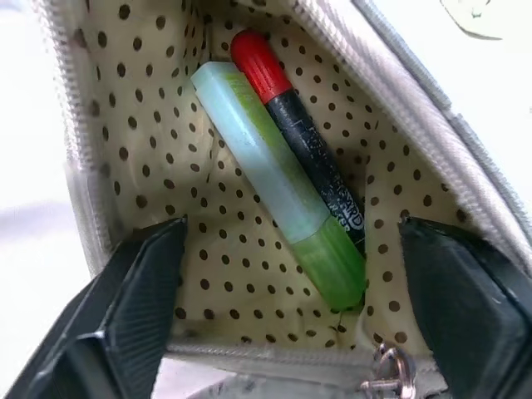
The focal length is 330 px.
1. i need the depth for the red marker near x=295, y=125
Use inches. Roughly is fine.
Around 7in.
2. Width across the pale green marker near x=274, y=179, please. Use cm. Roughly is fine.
I'd estimate 3cm.
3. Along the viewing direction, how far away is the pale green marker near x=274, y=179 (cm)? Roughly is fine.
Estimated at 16cm.
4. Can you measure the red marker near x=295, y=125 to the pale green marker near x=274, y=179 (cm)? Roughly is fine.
3cm
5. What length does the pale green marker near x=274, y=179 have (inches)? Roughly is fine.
It's about 5in long.
